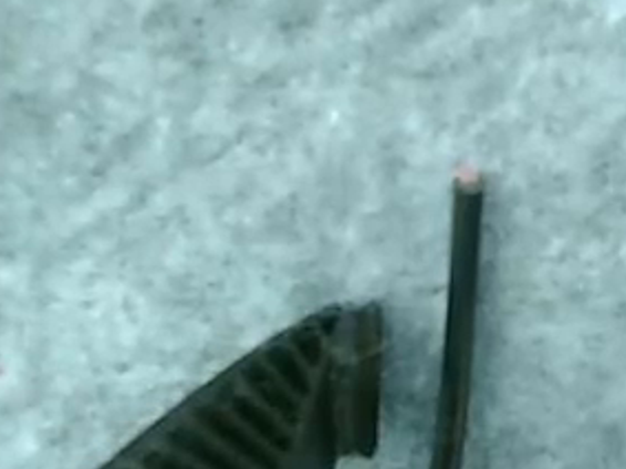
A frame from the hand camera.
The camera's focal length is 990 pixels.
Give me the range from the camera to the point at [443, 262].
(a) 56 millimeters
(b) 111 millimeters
b
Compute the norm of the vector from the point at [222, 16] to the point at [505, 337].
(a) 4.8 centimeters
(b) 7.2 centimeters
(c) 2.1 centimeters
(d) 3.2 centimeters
a
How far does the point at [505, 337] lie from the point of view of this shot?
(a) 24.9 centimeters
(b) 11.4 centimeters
b
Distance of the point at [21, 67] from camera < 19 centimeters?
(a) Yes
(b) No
a
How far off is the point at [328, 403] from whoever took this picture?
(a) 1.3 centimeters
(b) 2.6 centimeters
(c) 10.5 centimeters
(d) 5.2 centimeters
c
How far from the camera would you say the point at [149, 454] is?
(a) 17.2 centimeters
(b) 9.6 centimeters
b
